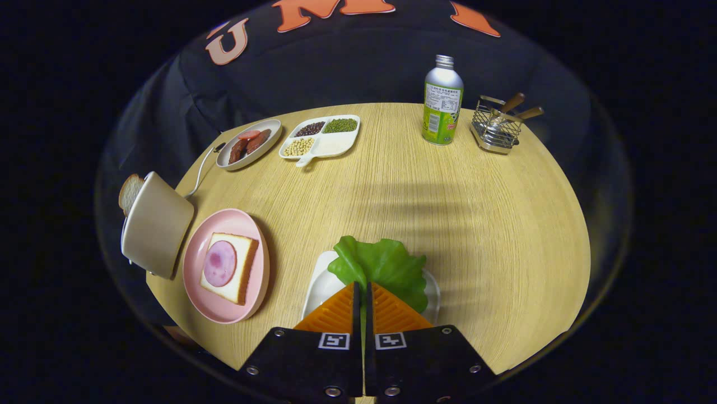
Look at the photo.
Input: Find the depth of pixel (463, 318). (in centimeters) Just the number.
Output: 15.1
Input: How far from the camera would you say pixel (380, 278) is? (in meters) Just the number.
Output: 0.151
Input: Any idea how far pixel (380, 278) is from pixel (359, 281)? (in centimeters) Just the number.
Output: 2.1
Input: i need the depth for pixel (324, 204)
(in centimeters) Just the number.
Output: 26.8
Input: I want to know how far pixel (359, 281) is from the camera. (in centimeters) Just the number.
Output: 14.1
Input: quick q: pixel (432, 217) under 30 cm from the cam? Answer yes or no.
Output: yes
